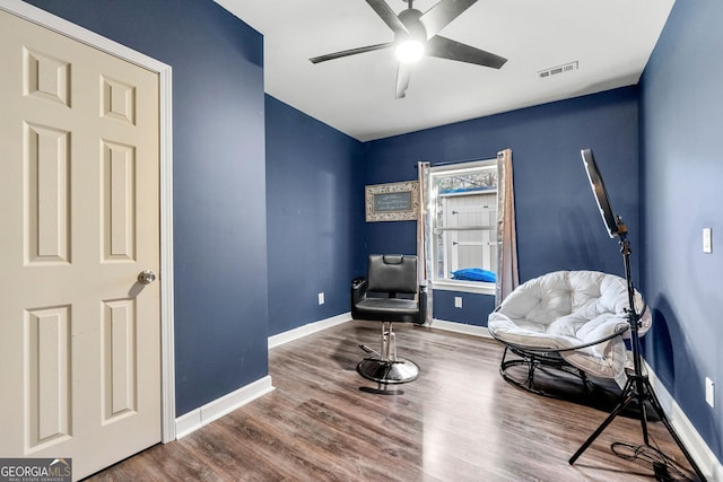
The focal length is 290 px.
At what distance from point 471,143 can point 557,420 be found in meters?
2.86

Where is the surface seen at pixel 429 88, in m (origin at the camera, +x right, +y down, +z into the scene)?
(0.66, -1.47, 2.82)

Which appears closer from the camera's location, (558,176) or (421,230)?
(558,176)

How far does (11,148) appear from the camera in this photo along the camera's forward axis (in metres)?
1.14

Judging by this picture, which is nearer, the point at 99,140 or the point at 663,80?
the point at 99,140

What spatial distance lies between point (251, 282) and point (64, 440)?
1087mm

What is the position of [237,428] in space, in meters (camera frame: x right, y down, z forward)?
(-0.72, 1.08, 1.69)

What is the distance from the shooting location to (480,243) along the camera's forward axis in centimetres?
362

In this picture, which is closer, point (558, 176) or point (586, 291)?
point (586, 291)

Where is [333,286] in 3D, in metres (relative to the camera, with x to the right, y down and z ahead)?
(-0.36, 0.59, 3.84)

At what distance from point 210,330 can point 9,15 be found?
1.62 meters

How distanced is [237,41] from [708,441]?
3386mm

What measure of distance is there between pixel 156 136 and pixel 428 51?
161 centimetres

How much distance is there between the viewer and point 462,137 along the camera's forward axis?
358 cm

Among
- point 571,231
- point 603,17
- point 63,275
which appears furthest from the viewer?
point 571,231

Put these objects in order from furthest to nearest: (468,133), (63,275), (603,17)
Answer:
(468,133) > (603,17) > (63,275)

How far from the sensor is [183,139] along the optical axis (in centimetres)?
166

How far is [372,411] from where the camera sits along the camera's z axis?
1862 millimetres

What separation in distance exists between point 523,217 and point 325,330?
2624 millimetres

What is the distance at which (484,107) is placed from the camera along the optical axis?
127 inches

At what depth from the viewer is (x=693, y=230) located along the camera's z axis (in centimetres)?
158

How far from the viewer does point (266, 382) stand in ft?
6.92

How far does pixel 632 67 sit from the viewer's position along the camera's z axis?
2.44 metres
